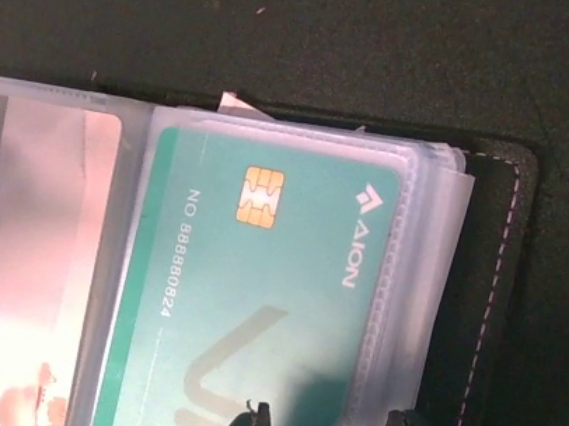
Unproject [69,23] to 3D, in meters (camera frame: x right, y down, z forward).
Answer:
(-0.057, -0.050, 0.152)

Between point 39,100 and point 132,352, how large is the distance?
0.217 feet

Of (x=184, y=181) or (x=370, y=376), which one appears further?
(x=184, y=181)

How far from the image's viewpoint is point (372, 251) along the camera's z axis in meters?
0.096

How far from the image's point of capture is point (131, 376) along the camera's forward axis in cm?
11.6

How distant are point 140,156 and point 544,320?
0.296 ft

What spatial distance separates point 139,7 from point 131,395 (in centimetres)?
9.4

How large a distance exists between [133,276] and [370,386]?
0.056 m

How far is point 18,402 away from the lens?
0.432 feet

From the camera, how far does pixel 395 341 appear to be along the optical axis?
94mm

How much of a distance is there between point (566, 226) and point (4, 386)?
132mm

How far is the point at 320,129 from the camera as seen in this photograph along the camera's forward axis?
4.11 inches

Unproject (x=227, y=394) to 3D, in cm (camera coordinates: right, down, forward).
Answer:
(-1.1, 3.5, 10.5)

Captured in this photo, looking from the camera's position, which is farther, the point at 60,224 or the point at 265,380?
the point at 60,224

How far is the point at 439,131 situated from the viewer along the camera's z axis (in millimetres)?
109

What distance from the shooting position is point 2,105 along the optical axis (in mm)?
142

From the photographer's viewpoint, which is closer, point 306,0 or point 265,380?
point 265,380

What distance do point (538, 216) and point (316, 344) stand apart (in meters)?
0.048

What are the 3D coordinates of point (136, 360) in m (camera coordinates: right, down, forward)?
(-0.031, 0.031, 0.116)

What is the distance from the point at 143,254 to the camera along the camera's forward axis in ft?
0.387

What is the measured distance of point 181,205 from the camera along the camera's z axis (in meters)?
0.115
